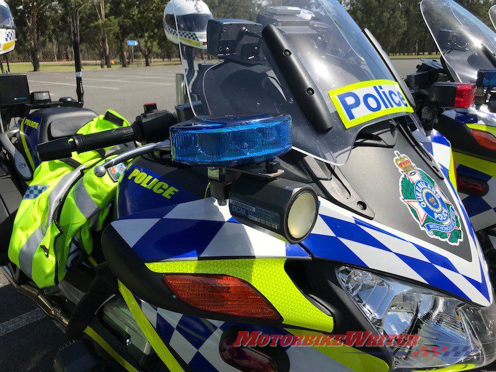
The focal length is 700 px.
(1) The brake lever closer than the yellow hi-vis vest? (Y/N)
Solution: Y.
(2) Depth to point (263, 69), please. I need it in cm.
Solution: 115.6
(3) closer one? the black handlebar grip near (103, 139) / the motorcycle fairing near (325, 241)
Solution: motorcycle fairing
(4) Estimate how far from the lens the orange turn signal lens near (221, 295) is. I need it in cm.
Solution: 101.9
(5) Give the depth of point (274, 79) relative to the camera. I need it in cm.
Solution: 113.9
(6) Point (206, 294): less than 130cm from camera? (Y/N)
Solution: Y.
